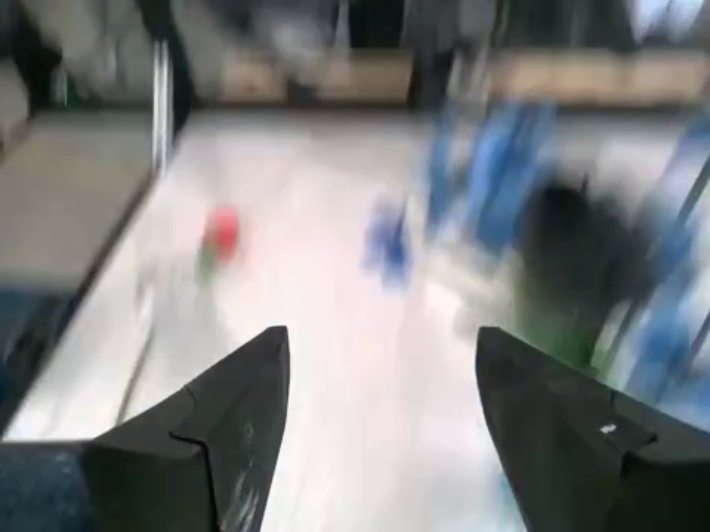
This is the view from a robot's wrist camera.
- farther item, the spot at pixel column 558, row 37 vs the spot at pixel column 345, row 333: The spot at pixel column 345, row 333.
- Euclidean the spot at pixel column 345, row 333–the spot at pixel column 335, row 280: 2.8 inches.
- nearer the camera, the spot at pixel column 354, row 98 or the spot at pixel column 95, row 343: The spot at pixel column 95, row 343.
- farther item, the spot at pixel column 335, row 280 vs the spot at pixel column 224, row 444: The spot at pixel column 335, row 280.
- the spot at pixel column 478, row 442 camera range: 15.6 inches.
